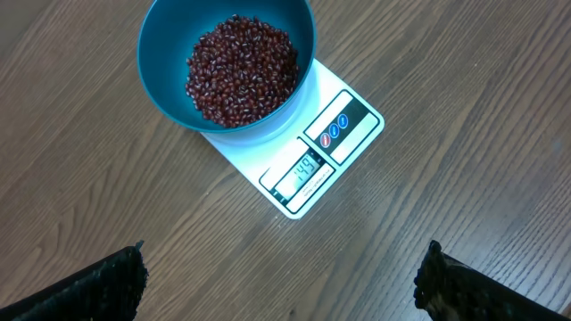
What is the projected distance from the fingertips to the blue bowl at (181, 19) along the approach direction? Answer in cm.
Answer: 26.7 centimetres.
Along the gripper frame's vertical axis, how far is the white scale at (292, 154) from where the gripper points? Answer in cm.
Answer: Down by 6.3 centimetres.
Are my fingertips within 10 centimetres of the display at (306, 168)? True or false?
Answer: False.
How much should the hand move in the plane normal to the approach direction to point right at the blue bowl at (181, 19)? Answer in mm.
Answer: Left by 111 millimetres, up by 73 millimetres.
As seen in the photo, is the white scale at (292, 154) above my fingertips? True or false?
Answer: True.
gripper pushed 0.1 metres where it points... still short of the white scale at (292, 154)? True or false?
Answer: True.
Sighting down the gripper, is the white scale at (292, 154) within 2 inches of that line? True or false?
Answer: False.
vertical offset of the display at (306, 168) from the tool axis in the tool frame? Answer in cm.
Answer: Down by 7.6 centimetres.
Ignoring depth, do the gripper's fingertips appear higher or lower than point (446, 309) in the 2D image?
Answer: Higher.
